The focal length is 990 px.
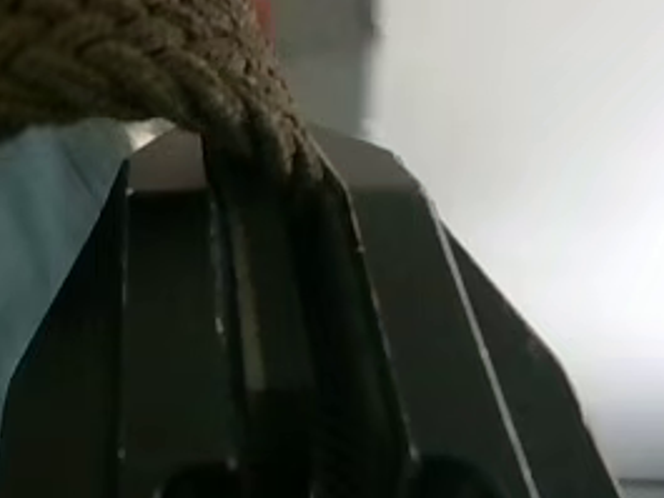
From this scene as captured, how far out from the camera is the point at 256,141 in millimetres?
77

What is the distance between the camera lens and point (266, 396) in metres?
0.064

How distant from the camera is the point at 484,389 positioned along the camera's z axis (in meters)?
0.065

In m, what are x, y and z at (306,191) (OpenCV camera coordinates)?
(-0.002, -0.004, 0.076)

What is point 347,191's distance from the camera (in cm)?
7.5

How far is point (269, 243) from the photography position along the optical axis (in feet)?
0.237

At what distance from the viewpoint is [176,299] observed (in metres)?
0.067

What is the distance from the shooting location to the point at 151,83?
0.072 metres

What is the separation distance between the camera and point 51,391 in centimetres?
6.4

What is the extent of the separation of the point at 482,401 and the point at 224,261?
2.0 centimetres

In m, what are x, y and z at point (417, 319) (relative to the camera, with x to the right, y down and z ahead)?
(0.005, 0.004, 0.067)

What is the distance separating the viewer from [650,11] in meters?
0.928

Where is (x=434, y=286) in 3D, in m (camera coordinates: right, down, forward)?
(0.007, 0.002, 0.070)
